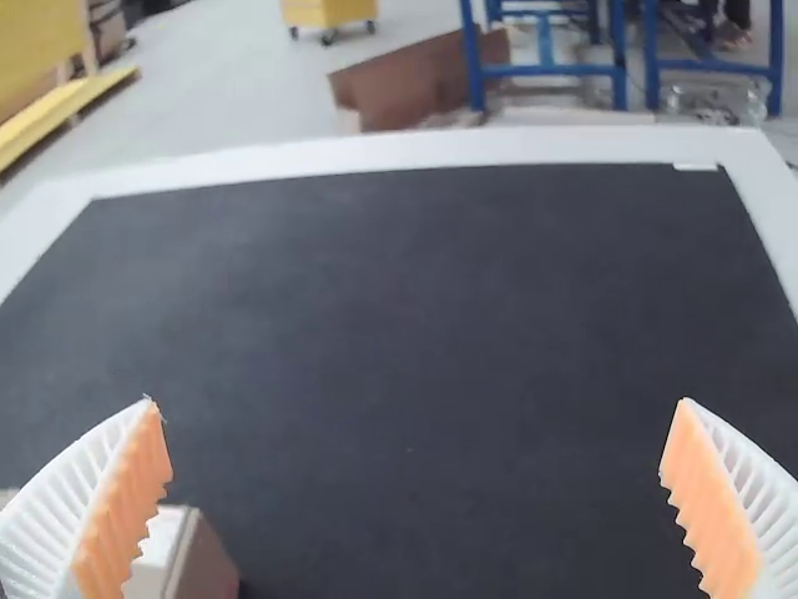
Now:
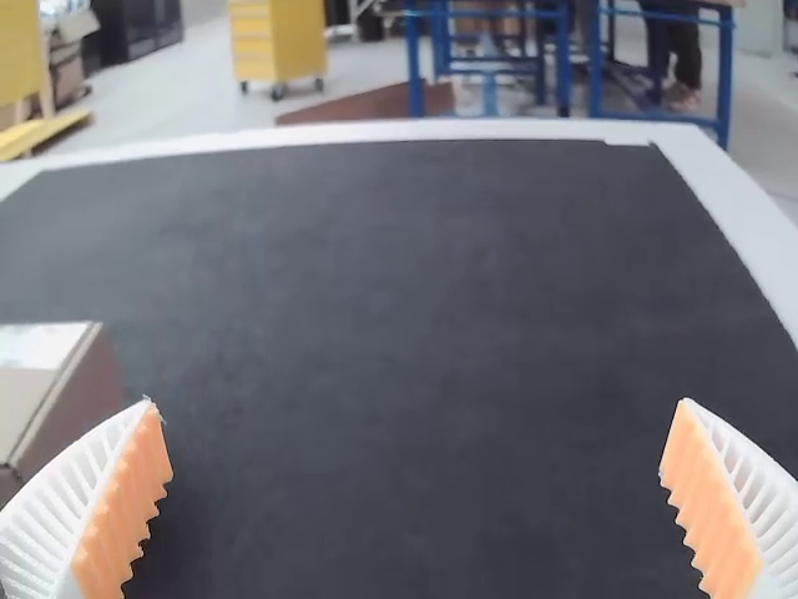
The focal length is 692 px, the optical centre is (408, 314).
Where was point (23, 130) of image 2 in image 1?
[67, 91]
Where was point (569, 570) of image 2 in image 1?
out of view
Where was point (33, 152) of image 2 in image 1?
[79, 116]
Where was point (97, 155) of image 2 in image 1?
[148, 174]
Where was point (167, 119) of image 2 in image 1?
[217, 70]
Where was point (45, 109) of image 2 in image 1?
[88, 67]
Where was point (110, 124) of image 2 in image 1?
[157, 80]
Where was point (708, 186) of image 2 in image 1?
[774, 228]
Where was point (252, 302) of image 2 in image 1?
[329, 410]
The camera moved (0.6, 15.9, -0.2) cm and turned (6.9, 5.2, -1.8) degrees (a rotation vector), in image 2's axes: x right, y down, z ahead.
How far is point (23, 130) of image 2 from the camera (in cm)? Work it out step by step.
Match in image 1: (67, 91)
Lens distortion: too large to triangulate
Depth by eye ≈ 447.2 cm
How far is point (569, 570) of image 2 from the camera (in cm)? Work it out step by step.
Match in image 1: out of view, so can't triangulate
Depth by eye ≈ 30.6 cm
